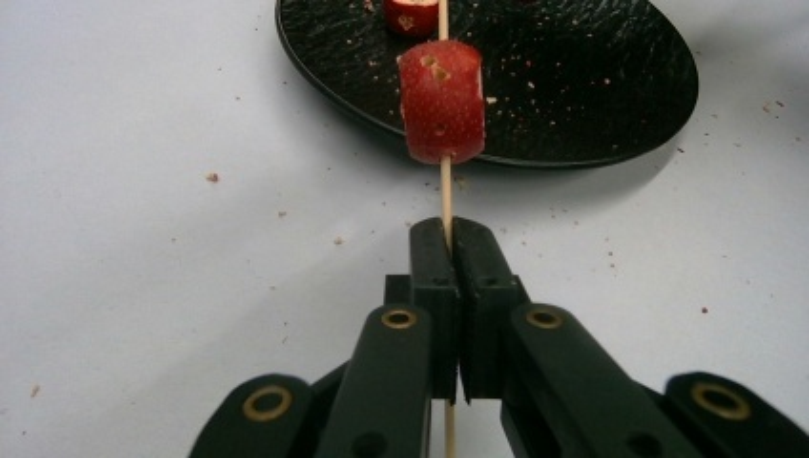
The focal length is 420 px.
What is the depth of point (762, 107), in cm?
22.8
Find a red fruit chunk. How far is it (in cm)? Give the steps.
Pixel: (439, 65)
Endpoints: (439, 41), (444, 155)
Size in the image = sqrt((444 - 439)**2 + (155 - 41)**2) = 114 px
Real size ~ 2.3 cm
Depth = focal length * real size / size in the image = 420 * 2.3 / 114 = 8.5 cm
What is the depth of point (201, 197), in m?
0.154
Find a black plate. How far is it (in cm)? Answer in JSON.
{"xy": [590, 84], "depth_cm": 20.3}
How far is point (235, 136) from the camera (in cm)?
17.3
